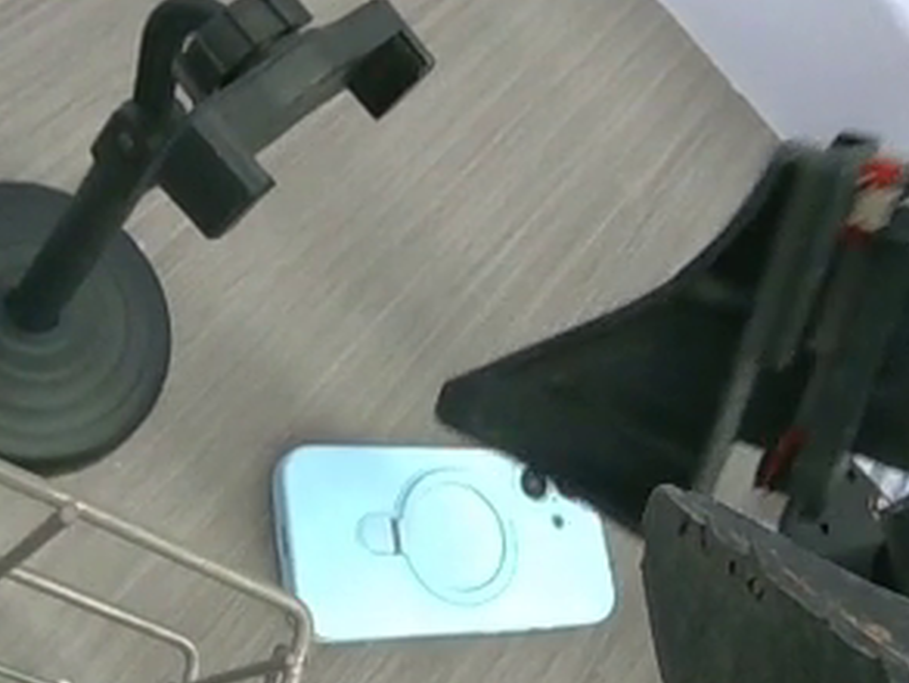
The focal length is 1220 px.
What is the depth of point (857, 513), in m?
0.584
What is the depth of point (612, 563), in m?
0.536
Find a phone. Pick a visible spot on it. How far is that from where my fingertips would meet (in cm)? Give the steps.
Where the fingertips would meet: at (295, 506), depth ≈ 14.9 cm
Phone: at (404, 544), depth ≈ 47.5 cm
Forward = object depth - fingertip depth = 47.5 - 14.9 = 32.6 cm
Right of the fingertips ≈ 3.5 cm
Down from the fingertips ≈ 5.5 cm
Total distance = sqrt(forward^2 + right^2 + down^2) = sqrt(32.6^2 + 3.5^2 + 5.5^2) = 33.2 cm
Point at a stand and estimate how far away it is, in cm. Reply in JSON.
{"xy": [13, 318], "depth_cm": 42.6}
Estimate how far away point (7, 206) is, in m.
0.447
